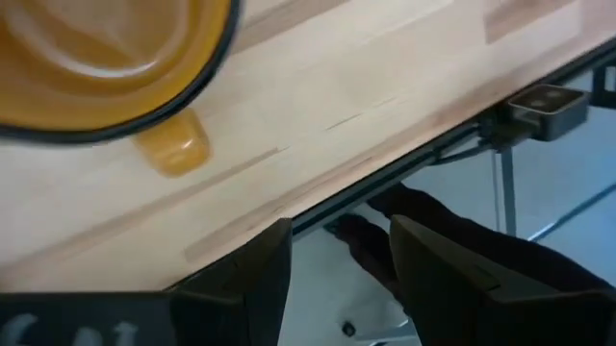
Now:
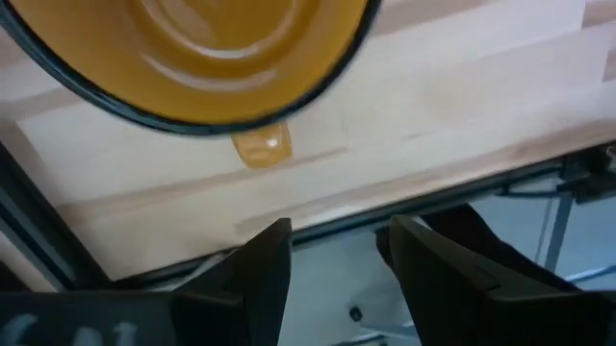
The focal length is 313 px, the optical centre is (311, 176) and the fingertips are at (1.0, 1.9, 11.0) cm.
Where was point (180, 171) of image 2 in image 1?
[109, 206]
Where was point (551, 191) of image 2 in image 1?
[474, 148]
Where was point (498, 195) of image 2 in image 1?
[431, 164]
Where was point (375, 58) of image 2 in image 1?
[276, 58]
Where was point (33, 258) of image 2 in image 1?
out of view
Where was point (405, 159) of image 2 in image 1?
[336, 147]
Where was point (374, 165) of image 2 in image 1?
[308, 160]
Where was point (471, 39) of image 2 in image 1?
[360, 26]
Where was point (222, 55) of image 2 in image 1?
[132, 71]
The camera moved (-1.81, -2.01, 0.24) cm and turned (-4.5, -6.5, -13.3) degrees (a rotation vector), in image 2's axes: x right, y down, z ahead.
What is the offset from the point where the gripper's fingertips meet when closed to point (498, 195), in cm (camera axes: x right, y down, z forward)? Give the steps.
Same point in image 1: (431, 164)
Lens distortion: small
Corrected for the turn = (431, 164) rotated by (4.5, 6.5, 13.3) degrees = (476, 172)
Parallax in y = 172 - 195 = -23 px
Pixels from centre = 172 - 176 = -4 px
Depth = (focal length * move down - pixels from centre * move ahead) / parallax = (313 * (-2.01) - (-4) * 0.24) / (-23) = (-629.13 - (-0.96)) / (-23) = -628.17 / (-23) = 27.3 cm
Right of the camera ≈ 16.5 cm
Down from the camera ≈ 1.7 cm
Offset = (right, down, depth) - fingertips = (16.5, 1.7, 27.3) - (1.0, 1.9, 11.0) = (15.5, -0.2, 16.3) cm
Would the fingertips close on that exact spot? no
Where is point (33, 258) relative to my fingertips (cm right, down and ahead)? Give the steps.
Same point in image 1: out of view, so can't triangulate
Depth by eye ≈ 21.1 cm
Right of the camera ≈ -19.0 cm
Down from the camera ≈ 5.6 cm
Offset = (right, down, depth) - fingertips = (-19.0, 5.6, 21.1) - (1.0, 1.9, 11.0) = (-20.0, 3.7, 10.1) cm
Would the fingertips close on that exact spot? no
